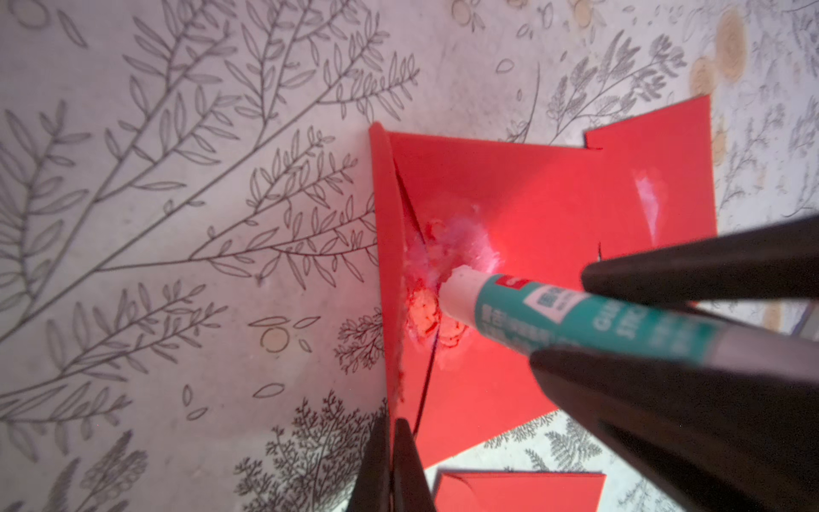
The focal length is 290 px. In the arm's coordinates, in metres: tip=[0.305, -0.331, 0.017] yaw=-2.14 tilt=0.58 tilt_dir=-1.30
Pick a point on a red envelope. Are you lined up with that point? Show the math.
Red envelope: at (467, 491)
Going straight down, the gripper lands at: (399, 427)
Offset right in the picture ≈ 0.029 m
Offset up in the picture ≈ -0.032 m
Picture right, in the arm's axes = (cos(yaw), sin(yaw)) = (cos(-2.14), sin(-2.14)) = (-0.539, -0.842)
Picture up, in the arm's axes = (-sin(yaw), cos(yaw)) = (0.842, -0.539)
Move = offset right × picture right + offset up × picture up = 0.029 × (-0.539, -0.842) + (-0.032) × (0.842, -0.539) = (-0.043, -0.007) m
Goal = tip + move = (0.305, -0.331) + (-0.043, -0.007) = (0.262, -0.338) m
Distance to move = √((-0.043)² + (-0.007)²) = 0.044 m
Lined up (within 0.02 m)? 0.044 ≥ 0.02, so no
